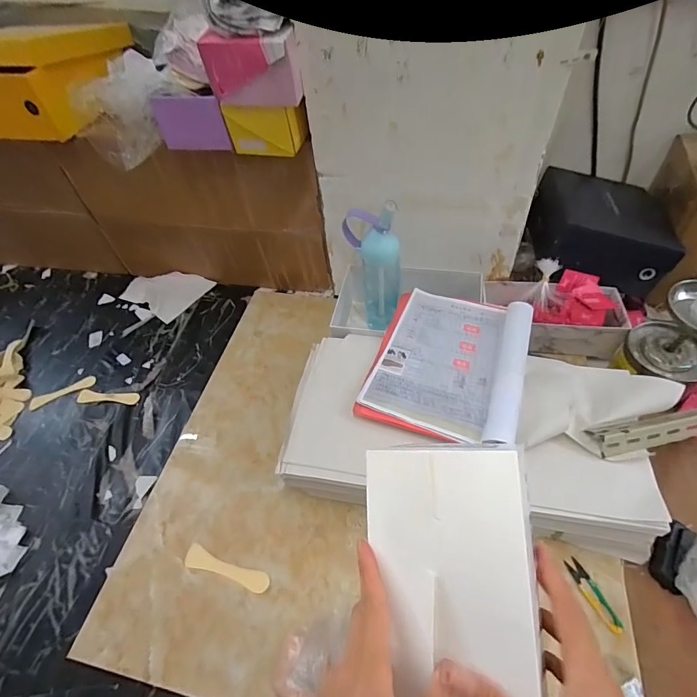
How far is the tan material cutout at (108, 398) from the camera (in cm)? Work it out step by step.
Opposite edges: (77, 396), (140, 398)
Real size ≈ 14.3 cm
Apparent size = √((140 − 77)² + (398 − 396)²) = 63 px
Focal length ≈ 400 px
Distance from the camera = focal length × real size / apparent size = 400 × 14.3 / 63 = 90.8 cm
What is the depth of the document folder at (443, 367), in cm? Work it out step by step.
Opposite edges: (358, 394), (519, 417)
Real size ≈ 28.9 cm
Apparent size = √((519 − 358)² + (417 − 394)²) = 163 px
Distance from the camera = focal length × real size / apparent size = 400 × 28.9 / 163 = 70.9 cm
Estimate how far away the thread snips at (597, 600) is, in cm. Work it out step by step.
Opposite edges: (567, 561), (621, 633)
Real size ≈ 13.2 cm
Apparent size = √((621 − 567)² + (633 − 561)²) = 90 px
Distance from the camera = focal length × real size / apparent size = 400 × 13.2 / 90 = 58.7 cm
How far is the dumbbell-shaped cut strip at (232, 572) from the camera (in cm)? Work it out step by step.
Opposite edges: (186, 553), (268, 588)
Real size ≈ 14.5 cm
Apparent size = √((268 − 186)² + (588 − 553)²) = 89 px
Distance from the camera = focal length × real size / apparent size = 400 × 14.5 / 89 = 65.2 cm
